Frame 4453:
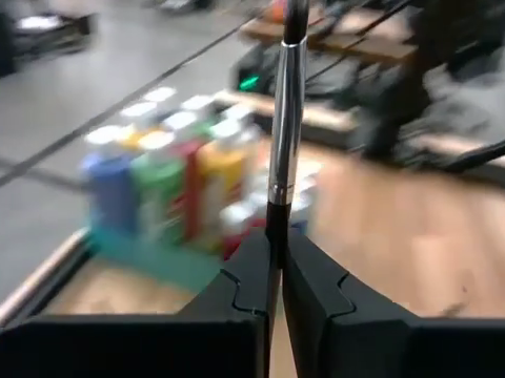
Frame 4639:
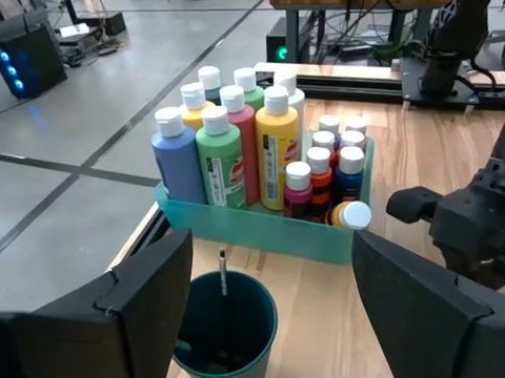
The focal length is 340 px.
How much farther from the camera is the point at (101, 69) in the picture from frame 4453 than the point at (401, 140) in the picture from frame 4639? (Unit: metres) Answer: 2.56 m
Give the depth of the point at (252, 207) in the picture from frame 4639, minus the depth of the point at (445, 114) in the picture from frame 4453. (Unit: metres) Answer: -2.46 m
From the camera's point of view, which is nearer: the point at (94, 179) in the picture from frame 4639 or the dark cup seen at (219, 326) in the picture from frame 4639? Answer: the dark cup seen at (219, 326) in the picture from frame 4639
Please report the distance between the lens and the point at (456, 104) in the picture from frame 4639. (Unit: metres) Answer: approximately 0.63 m
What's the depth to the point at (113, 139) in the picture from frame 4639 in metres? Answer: approximately 2.25 m
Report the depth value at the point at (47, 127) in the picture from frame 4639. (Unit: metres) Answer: approximately 2.44 m
